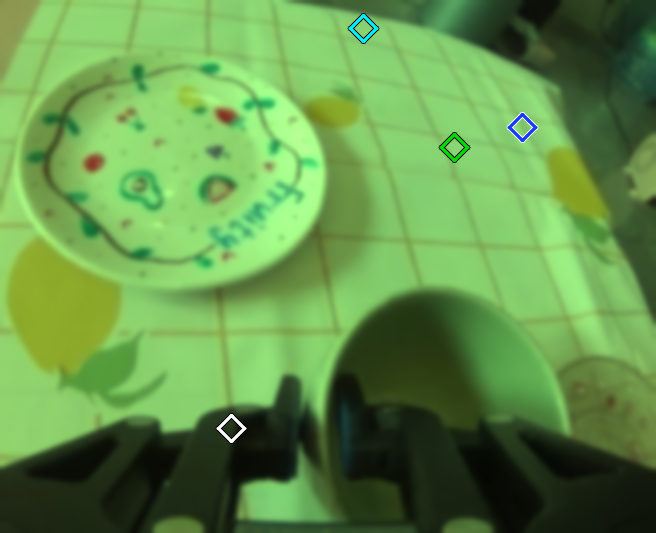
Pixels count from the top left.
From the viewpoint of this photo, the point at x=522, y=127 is fourteen inches away.
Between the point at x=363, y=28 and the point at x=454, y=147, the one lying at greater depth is the point at x=363, y=28.
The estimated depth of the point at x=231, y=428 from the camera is four inches.
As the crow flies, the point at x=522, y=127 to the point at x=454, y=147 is four inches.
